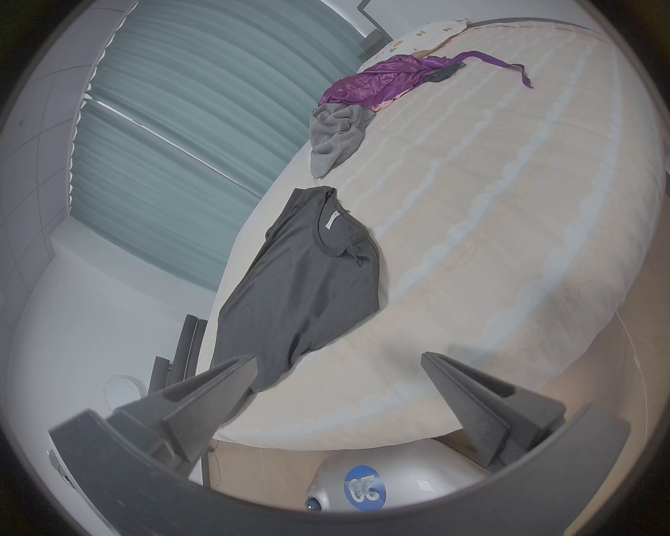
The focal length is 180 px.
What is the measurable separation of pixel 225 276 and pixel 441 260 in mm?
1135

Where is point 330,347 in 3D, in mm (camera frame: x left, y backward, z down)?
(4, -182, 84)

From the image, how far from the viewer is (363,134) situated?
374 millimetres

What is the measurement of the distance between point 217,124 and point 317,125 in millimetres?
1448

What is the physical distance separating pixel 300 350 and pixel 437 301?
6.39 inches

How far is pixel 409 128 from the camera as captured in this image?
0.822ft

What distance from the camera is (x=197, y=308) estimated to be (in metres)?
2.01

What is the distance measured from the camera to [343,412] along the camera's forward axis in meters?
0.14

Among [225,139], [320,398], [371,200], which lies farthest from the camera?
[225,139]

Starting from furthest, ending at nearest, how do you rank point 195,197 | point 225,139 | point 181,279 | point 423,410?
point 181,279 → point 195,197 → point 225,139 → point 423,410

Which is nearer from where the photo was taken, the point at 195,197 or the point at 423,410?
the point at 423,410

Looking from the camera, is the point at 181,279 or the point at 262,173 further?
the point at 181,279

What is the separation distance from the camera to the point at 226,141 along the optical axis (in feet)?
3.96

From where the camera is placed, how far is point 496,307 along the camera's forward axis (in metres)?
0.09

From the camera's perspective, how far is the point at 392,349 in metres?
0.14

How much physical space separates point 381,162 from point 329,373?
1.012 ft

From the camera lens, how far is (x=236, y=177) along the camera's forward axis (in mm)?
1440

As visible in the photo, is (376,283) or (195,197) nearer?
(376,283)

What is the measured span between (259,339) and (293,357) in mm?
128

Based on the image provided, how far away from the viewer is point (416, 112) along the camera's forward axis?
257 millimetres

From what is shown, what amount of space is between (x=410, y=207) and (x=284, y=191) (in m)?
0.64

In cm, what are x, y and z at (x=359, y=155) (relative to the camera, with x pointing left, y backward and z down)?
(-5.1, -33.6, -23.2)

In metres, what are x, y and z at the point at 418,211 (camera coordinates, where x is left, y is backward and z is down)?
(-0.088, -0.174, -0.058)
